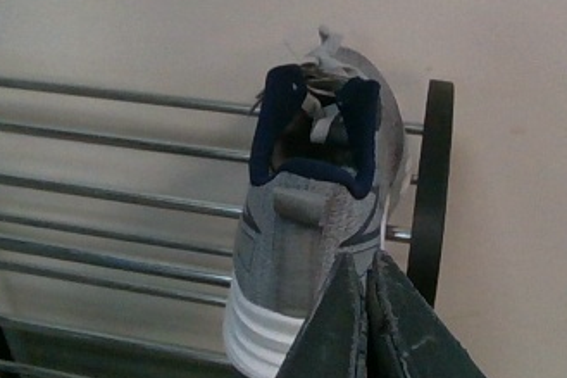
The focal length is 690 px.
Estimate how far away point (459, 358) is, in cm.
7.6
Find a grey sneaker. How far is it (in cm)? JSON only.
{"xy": [302, 166], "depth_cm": 31.6}
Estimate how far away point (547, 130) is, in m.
0.558
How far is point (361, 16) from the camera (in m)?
0.535
